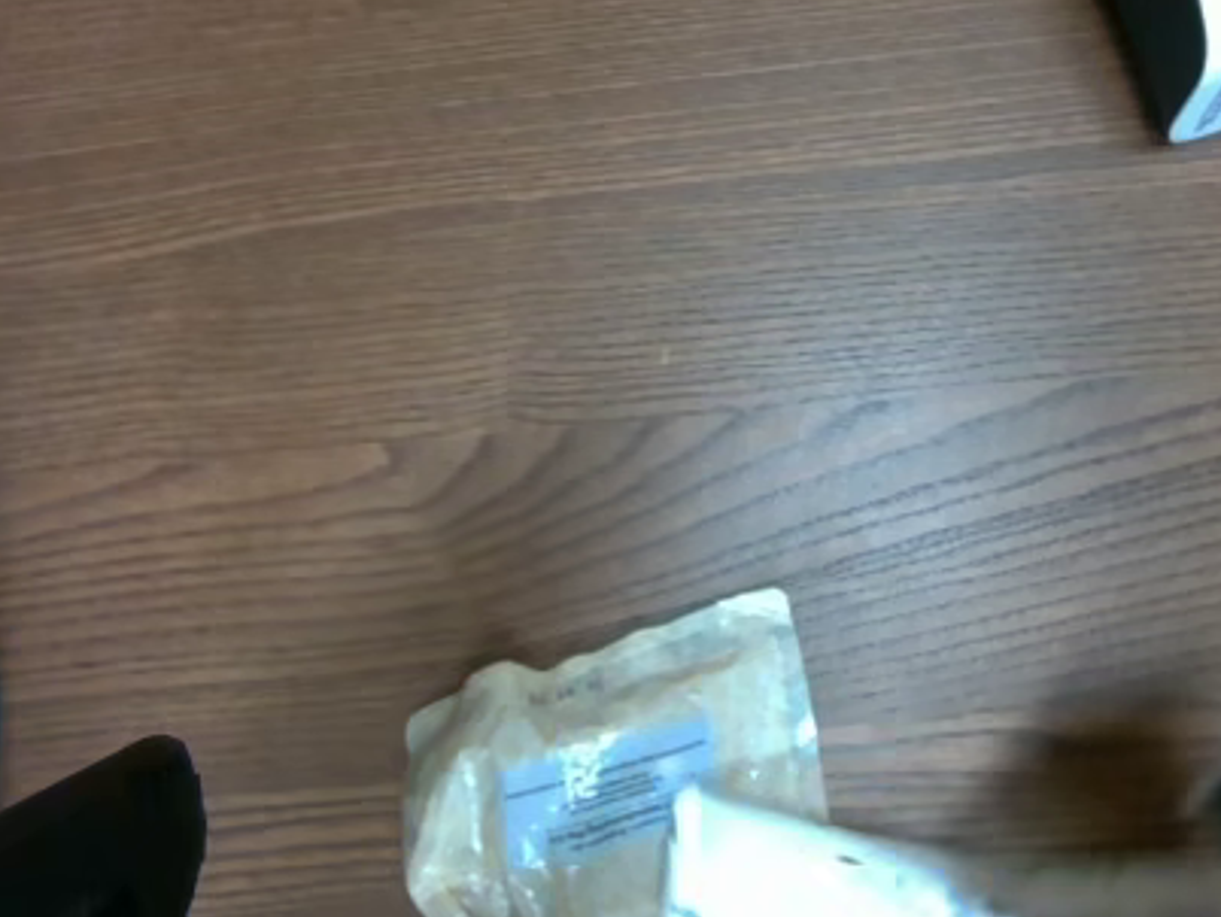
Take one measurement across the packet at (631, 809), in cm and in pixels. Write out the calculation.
Actual span ≈ 14.4 cm
Edge pixels: (407, 873), (819, 756)
Apparent span = √((819 - 407)² + (873 - 756)²) = 428 px
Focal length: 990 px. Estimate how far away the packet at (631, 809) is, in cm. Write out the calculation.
Distance = focal length × actual span / apparent span = 990 × 14.4 / 428 = 33.3 cm
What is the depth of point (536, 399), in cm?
36.9
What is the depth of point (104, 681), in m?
0.355
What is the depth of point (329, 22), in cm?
38.7
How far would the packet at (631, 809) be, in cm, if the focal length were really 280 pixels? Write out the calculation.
Distance = focal length × actual span / apparent span = 280 × 14.4 / 428 = 9.4 cm
